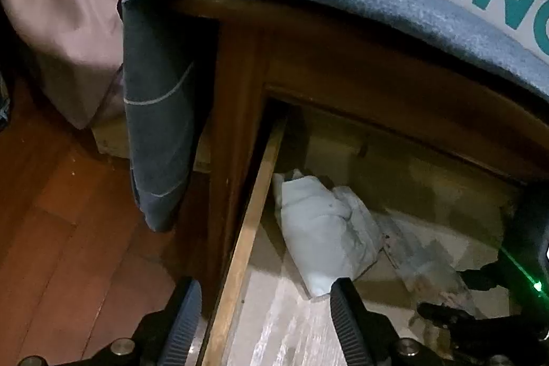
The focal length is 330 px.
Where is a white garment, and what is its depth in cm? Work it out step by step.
Position in the image: (332, 238)
Opposite edges: (304, 177), (351, 279)
Size in the image = √((351 - 304)² + (279 - 177)²) = 112 px
True size ≈ 9.2 cm
Depth = focal length · true size / size in the image = 330 · 9.2 / 112 = 27.1 cm
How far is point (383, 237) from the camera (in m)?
0.279
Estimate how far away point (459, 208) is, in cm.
33.5
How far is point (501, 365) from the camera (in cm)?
5.8
